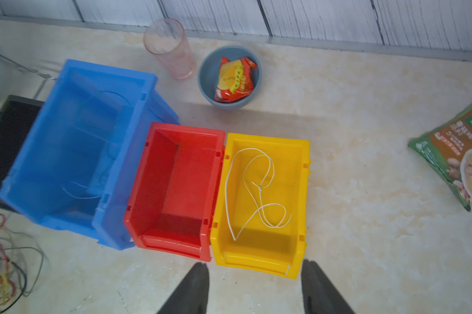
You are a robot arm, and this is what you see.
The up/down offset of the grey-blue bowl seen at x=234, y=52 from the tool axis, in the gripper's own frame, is seven centimetres up.
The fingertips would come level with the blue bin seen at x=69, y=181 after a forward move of twenty-one centimetres.
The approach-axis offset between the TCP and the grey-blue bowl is thirty-six centimetres.
